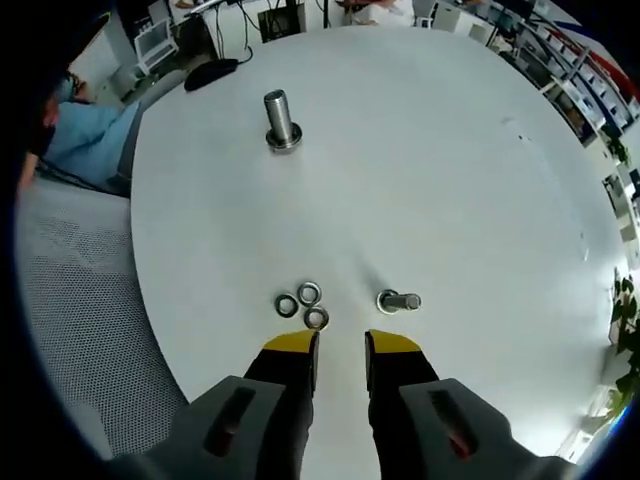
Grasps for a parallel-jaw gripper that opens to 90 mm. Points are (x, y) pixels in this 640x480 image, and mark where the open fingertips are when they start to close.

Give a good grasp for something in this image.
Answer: [[394, 281], [400, 320]]

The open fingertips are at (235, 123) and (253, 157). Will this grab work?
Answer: No

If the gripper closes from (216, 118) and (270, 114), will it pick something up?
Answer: No

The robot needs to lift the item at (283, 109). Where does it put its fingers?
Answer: [[260, 134], [300, 107]]

